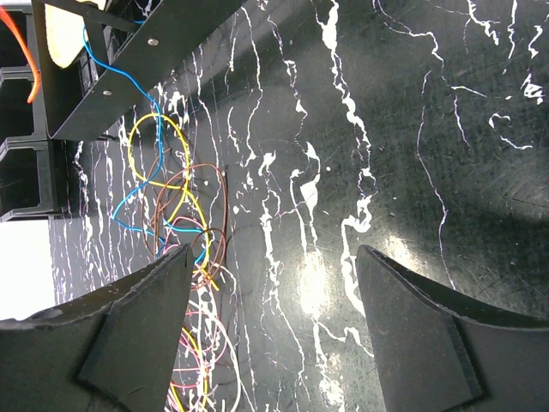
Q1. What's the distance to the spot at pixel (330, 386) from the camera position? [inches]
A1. 9.1 inches

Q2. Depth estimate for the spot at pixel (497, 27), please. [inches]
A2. 6.2 inches

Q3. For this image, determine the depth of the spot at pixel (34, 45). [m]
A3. 0.575 metres

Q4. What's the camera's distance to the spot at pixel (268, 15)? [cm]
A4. 25.7 centimetres

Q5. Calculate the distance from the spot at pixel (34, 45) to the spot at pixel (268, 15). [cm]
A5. 54.0 centimetres

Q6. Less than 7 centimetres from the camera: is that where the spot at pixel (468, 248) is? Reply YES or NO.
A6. NO

